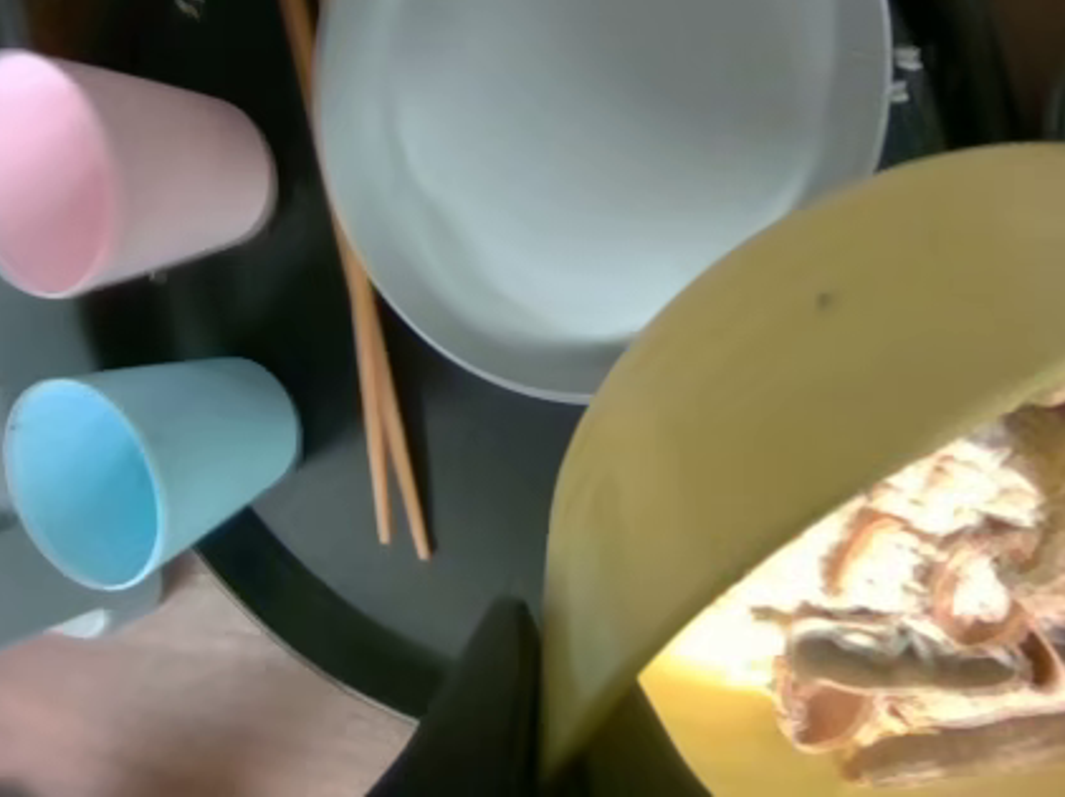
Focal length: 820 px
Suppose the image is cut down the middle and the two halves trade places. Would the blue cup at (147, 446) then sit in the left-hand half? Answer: no
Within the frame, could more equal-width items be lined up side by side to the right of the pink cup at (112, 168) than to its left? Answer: yes
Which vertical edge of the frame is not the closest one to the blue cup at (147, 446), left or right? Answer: right
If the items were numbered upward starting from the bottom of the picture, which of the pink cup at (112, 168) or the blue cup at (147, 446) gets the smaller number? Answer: the blue cup
